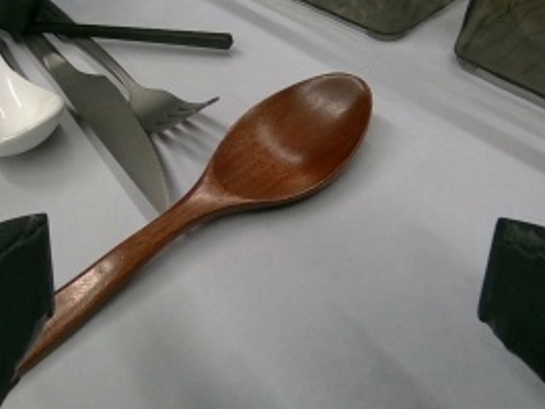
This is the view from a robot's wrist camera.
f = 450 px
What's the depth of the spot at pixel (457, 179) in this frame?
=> I'd say 0.162 m.
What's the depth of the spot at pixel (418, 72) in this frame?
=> I'd say 0.198 m.
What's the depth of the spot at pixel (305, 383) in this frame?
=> I'd say 0.120 m.
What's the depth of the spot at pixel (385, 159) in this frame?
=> I'd say 0.169 m.
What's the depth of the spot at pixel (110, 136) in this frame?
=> I'd say 0.175 m.
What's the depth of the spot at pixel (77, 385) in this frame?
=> I'd say 0.120 m.
